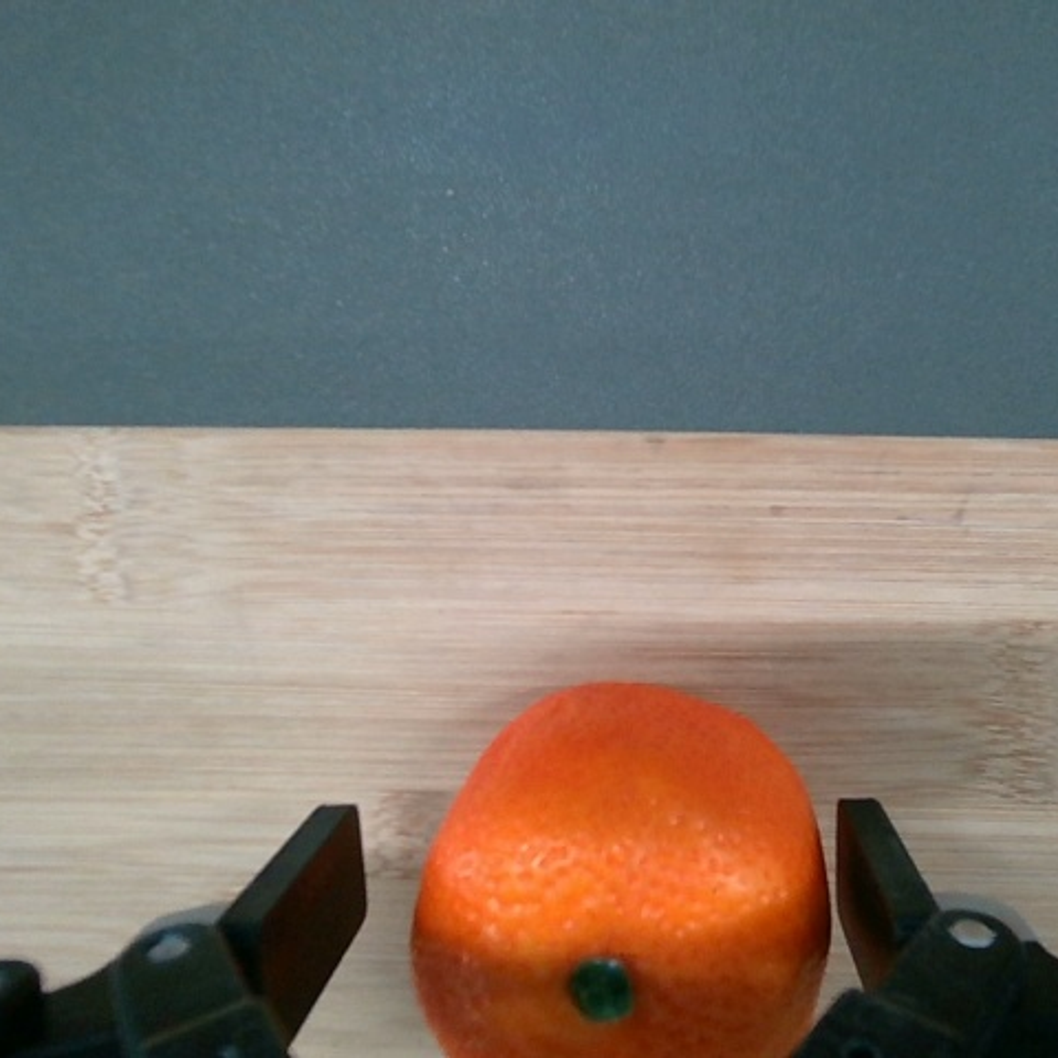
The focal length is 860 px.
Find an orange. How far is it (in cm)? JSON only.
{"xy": [622, 902], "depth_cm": 11.6}
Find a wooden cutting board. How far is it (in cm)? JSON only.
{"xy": [217, 633], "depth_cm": 17.2}
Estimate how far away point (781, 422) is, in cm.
17.7
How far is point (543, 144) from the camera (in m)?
0.173
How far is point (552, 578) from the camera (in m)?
0.170
